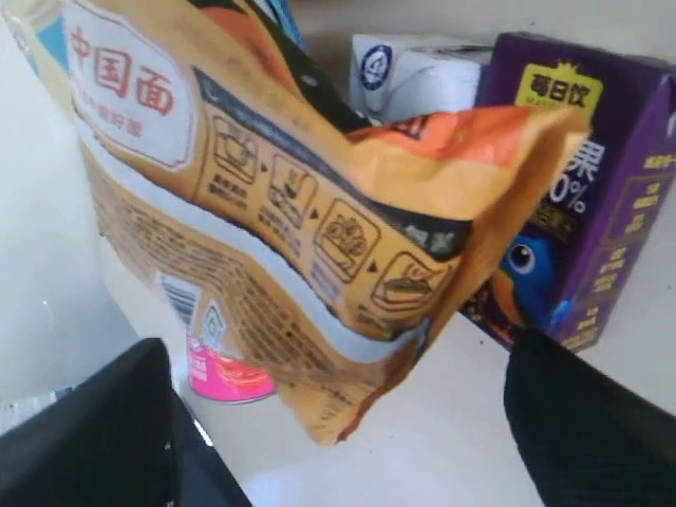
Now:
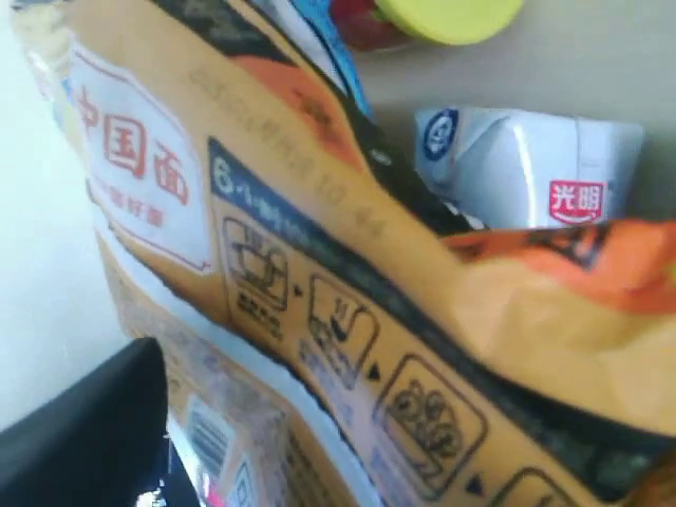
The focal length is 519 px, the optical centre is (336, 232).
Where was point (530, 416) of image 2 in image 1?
on the gripper
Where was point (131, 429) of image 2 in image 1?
on the gripper
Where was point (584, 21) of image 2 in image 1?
out of view
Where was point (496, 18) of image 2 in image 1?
out of view
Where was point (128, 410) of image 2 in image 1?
on the gripper
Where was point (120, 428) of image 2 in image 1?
on the gripper
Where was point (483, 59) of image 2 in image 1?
out of view
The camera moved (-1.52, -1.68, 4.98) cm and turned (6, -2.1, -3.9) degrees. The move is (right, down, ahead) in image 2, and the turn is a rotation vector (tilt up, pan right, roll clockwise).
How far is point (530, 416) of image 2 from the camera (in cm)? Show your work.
In image 1: it moves with the camera, so can't triangulate
Depth by eye ≈ 6.1 cm
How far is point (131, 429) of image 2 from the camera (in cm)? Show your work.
In image 1: it moves with the camera, so can't triangulate
Depth by eye ≈ 7.9 cm
